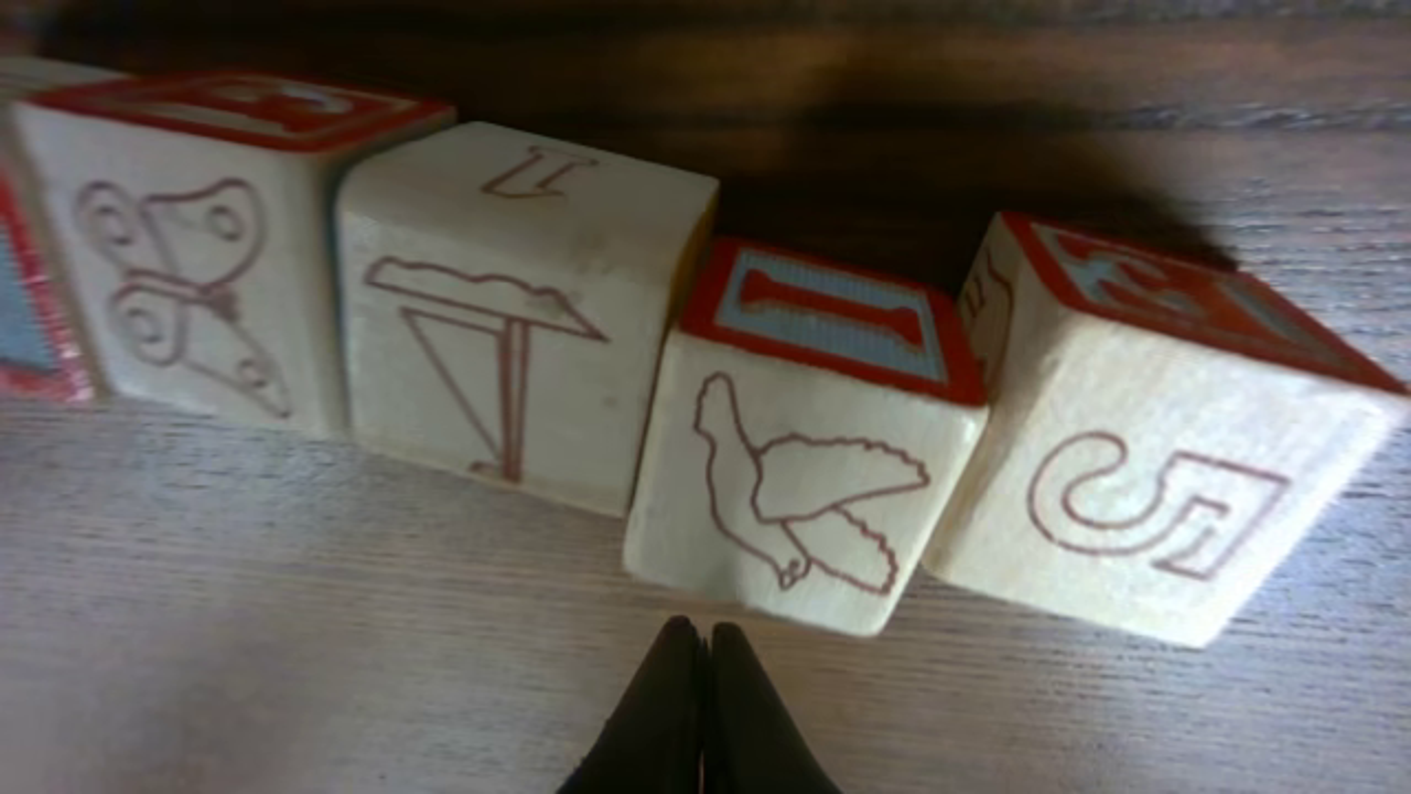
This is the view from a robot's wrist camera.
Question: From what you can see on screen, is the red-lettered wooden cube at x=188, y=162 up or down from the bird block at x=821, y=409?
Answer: Up

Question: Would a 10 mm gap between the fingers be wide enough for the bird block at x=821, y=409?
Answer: No

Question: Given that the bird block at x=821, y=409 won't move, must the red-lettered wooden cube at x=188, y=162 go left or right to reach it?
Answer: Right

